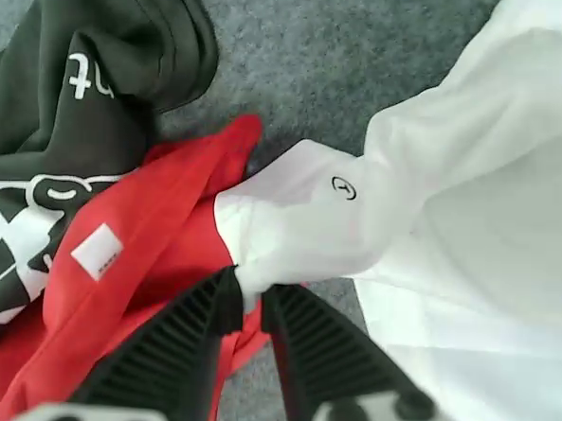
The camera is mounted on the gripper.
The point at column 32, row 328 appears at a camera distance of 17 centimeters.
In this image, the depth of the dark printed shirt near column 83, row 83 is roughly 17 centimeters.
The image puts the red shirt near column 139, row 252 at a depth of 16 centimeters.
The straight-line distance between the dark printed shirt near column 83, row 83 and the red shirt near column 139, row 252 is 7 centimeters.
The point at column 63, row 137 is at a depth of 17 centimeters.
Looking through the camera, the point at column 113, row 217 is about 15 centimeters away.
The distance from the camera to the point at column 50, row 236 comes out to 19 centimeters.
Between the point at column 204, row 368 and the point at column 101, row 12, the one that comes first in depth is the point at column 204, row 368.
